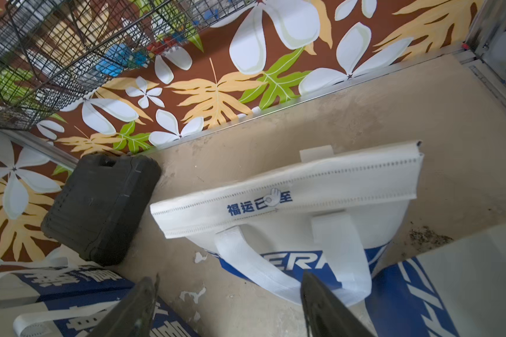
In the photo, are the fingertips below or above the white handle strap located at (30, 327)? Above
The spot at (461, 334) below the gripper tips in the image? Yes
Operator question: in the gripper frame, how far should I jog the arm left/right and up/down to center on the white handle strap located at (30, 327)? Left 8.6 inches / down 5.8 inches
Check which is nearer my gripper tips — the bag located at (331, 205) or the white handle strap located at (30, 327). The bag
